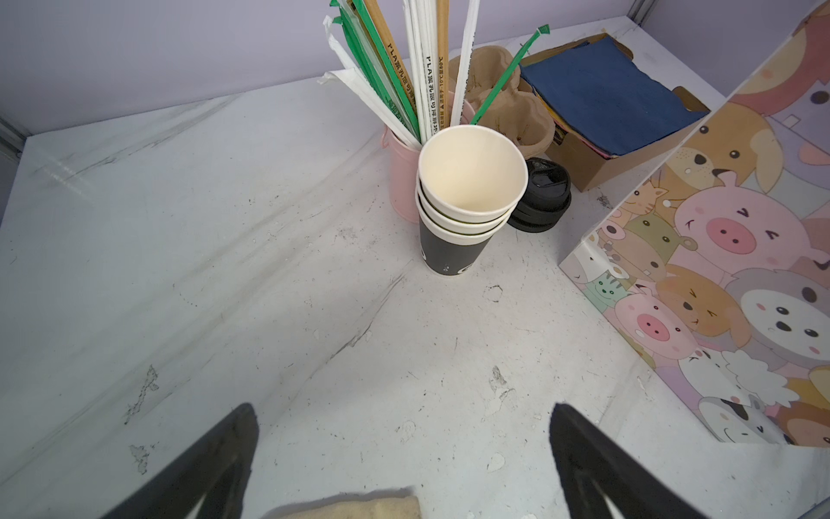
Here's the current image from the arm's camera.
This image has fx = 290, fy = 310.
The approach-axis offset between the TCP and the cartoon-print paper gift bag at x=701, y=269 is 0.13m.
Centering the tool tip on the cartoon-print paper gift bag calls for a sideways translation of 0.22m right.
